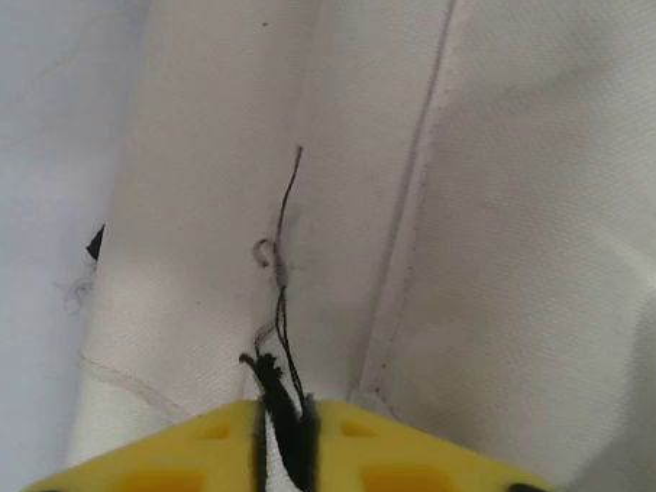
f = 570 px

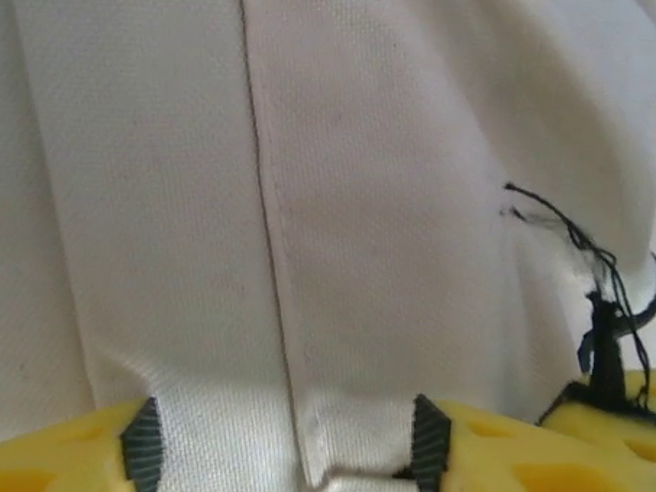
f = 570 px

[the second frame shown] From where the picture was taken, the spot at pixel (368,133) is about 11.1 centimetres away.
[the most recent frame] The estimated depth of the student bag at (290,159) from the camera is 10.3 centimetres.
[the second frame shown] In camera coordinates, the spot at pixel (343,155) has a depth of 10.9 centimetres.
